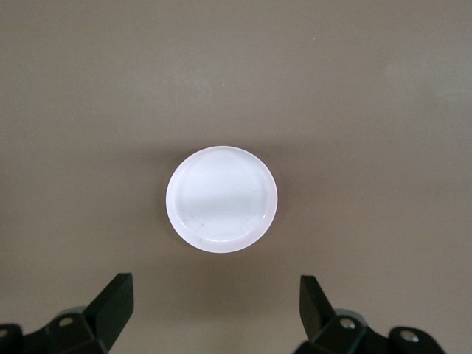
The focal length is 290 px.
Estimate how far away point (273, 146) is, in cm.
48.3
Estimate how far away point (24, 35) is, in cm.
41.0
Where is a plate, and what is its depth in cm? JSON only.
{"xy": [222, 191], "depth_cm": 48.6}
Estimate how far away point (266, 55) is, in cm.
45.1
